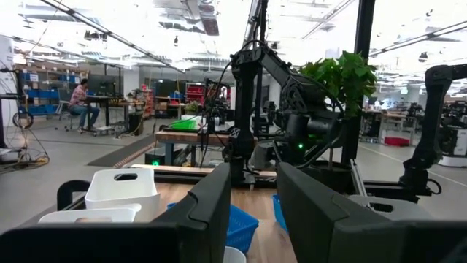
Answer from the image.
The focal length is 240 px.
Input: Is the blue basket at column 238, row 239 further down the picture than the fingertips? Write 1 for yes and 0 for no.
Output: 1
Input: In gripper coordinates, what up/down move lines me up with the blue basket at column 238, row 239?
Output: down by 24.9 cm
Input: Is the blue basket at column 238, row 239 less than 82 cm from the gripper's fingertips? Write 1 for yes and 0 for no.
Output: 1
